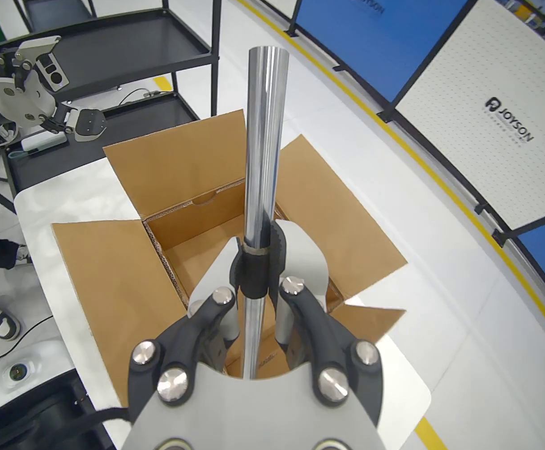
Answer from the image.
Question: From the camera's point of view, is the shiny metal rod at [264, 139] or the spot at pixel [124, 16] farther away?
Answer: The spot at pixel [124, 16] lies farther out.

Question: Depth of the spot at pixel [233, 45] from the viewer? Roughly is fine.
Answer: Maybe 200 cm.

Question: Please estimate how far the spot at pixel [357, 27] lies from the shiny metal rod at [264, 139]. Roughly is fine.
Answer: roughly 260 cm

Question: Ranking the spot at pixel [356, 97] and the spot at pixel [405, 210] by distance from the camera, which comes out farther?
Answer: The spot at pixel [356, 97] lies farther out.

